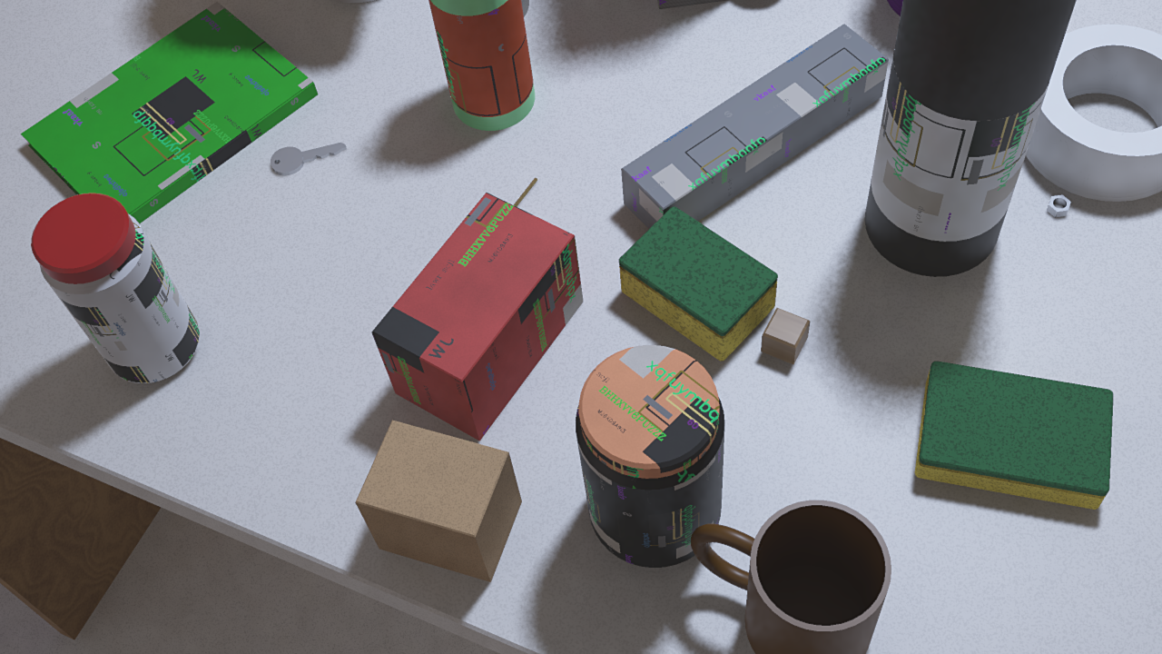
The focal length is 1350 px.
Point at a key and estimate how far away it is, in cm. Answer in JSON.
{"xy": [298, 157], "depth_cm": 96.4}
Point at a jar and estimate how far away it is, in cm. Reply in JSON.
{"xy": [651, 453], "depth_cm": 67.7}
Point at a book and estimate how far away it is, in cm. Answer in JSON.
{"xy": [171, 113], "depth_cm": 98.1}
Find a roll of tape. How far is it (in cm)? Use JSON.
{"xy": [1088, 145], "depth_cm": 86.4}
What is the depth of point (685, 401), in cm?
69.1
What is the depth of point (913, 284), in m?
0.875
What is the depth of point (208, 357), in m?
0.884
